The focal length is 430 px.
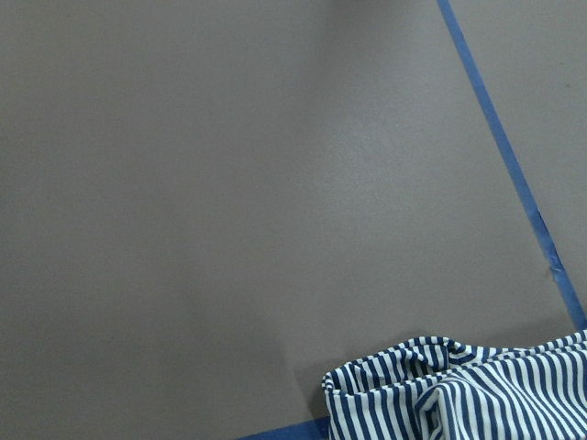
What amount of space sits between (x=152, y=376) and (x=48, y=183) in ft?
0.416

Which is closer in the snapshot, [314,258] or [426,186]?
[314,258]

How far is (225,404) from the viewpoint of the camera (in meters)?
0.219

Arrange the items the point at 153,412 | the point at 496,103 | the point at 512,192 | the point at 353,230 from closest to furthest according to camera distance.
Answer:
the point at 153,412 < the point at 353,230 < the point at 512,192 < the point at 496,103

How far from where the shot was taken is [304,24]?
0.313m

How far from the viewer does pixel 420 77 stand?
309 millimetres

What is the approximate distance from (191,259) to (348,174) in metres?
0.111

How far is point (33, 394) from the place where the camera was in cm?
20.9

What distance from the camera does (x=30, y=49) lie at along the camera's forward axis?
27.8 cm

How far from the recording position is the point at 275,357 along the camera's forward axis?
0.230 metres

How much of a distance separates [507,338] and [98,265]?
0.238 meters

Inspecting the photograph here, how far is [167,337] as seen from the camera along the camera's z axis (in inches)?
8.91

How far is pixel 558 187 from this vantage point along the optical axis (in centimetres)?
29.0

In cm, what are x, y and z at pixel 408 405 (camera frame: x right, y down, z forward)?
(5.8, 9.3, 21.7)

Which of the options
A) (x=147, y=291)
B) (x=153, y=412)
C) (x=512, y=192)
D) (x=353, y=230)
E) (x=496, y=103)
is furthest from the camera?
(x=496, y=103)

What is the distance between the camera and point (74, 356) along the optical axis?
0.218 meters

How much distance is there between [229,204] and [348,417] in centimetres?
13.4

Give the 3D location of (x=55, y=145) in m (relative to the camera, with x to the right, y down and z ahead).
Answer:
(-0.144, -0.047, 0.257)

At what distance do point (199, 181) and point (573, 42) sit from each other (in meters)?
0.318

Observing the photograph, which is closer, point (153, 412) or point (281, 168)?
point (153, 412)

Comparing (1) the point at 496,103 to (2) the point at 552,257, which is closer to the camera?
(2) the point at 552,257

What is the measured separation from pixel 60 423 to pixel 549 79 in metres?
0.390

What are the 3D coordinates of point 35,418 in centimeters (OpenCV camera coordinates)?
(-12.6, 9.5, 20.6)
